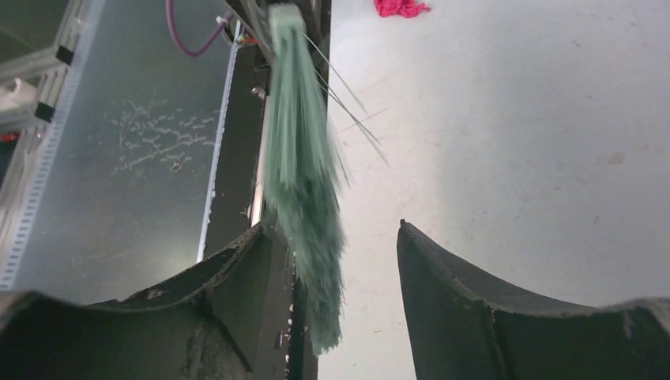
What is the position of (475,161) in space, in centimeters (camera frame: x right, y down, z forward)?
(13.2, -2.8, 32.6)

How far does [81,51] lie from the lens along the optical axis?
0.642 metres

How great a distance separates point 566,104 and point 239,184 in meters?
0.351

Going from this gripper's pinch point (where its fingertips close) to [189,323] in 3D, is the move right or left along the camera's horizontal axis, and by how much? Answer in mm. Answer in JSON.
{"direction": "left", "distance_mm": 27}

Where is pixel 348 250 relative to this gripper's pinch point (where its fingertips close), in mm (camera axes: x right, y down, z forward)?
(13, 44, 193)

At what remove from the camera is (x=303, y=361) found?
12.79 inches

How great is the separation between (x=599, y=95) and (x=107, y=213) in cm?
59.8

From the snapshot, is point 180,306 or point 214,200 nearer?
point 180,306

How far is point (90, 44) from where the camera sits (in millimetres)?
640

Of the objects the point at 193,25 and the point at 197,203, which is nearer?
the point at 197,203

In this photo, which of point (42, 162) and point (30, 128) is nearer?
point (42, 162)

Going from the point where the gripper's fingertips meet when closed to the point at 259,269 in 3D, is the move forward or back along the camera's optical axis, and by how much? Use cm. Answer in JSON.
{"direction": "back", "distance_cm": 2.7}

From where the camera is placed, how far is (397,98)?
0.378 m

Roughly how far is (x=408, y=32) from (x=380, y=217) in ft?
0.738

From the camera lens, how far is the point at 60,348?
3.9 centimetres

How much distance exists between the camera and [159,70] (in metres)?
0.539

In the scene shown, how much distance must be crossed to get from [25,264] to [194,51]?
0.406 m

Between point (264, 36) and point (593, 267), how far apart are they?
0.965 ft

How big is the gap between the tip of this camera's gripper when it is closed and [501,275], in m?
0.206

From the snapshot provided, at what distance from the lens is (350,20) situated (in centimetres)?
43.7

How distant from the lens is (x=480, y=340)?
0.064 meters

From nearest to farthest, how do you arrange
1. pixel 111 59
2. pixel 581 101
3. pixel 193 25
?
pixel 581 101 < pixel 193 25 < pixel 111 59

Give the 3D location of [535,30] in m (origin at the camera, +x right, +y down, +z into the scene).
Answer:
(0.203, -0.164, 0.347)

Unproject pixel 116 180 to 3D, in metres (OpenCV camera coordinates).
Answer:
(-0.322, -0.015, 0.492)

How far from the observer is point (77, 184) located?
0.521 metres

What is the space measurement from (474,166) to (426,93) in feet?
0.322

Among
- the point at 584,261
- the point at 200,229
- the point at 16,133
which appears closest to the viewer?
the point at 584,261
